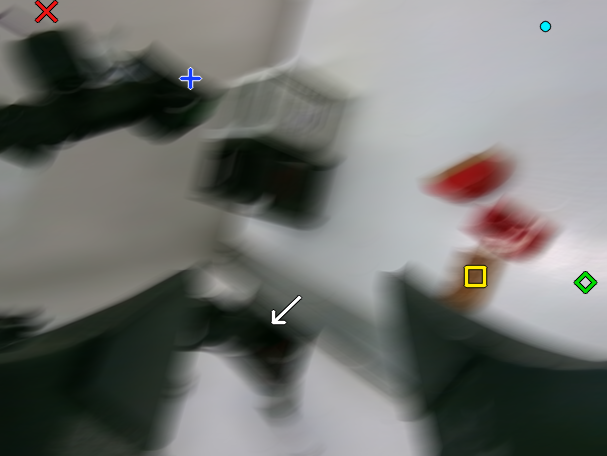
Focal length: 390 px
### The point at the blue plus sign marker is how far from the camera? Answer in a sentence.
The point at the blue plus sign marker sits about 0.791 m away.

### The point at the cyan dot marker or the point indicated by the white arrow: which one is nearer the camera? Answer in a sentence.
The nearer one is the point at the cyan dot marker.

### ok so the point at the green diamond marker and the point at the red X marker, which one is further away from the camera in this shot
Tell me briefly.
The point at the red X marker, I'd say.

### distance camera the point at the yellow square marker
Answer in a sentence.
It's about 0.381 m away.

